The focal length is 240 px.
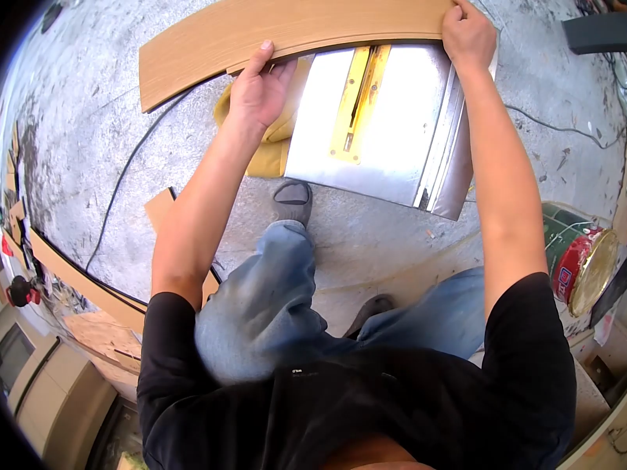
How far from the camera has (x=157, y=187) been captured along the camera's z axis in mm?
697

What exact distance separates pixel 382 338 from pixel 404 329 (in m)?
0.051

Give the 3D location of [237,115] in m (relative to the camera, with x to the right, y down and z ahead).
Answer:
(-0.108, -0.162, 0.293)

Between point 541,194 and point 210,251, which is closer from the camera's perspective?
point 210,251

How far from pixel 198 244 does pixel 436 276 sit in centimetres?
73.0

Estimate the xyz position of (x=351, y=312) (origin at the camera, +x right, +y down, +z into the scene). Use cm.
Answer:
(12.5, 26.0, 78.4)

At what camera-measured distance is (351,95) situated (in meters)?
0.313

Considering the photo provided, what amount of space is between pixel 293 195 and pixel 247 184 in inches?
5.75

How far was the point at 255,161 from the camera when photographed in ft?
2.082

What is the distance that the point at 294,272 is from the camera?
461 millimetres

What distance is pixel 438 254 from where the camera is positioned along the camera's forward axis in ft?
2.300

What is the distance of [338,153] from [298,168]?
0.063 meters

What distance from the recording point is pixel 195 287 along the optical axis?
312mm

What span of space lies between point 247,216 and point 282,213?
136 millimetres

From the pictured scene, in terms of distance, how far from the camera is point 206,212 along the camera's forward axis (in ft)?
1.033

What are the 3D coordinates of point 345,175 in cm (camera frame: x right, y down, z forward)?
(4.7, -9.0, 35.7)

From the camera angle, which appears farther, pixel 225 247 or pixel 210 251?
pixel 225 247

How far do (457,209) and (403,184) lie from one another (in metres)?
0.113

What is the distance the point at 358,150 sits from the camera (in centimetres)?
34.3

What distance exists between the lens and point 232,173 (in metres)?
0.323
